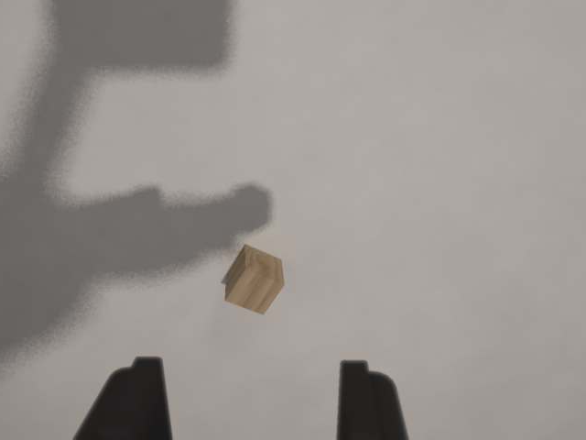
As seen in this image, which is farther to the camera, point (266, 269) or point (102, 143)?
point (266, 269)

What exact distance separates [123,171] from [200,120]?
1.58 inches

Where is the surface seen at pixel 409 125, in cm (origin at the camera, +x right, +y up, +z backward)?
(5.0, 4.1, -19.6)

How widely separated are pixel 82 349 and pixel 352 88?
18.9cm

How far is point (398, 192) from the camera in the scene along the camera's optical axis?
0.697 ft

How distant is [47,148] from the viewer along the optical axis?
0.19 metres

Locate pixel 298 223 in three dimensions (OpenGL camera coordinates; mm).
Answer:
(3, -1, -216)

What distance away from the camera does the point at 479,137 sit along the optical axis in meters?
0.20

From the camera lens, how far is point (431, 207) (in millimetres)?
218

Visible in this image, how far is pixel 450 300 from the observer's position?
0.25m

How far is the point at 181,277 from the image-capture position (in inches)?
8.86

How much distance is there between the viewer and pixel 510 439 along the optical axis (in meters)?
0.32

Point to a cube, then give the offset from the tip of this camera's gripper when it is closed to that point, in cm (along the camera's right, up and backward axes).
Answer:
[254, 280], offset (-1.0, 0.8, -11.6)

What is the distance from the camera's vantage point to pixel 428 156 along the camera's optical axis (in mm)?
204

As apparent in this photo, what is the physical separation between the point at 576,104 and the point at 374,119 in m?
0.09

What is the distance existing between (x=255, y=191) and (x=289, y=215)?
20mm

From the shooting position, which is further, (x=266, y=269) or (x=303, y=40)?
(x=266, y=269)
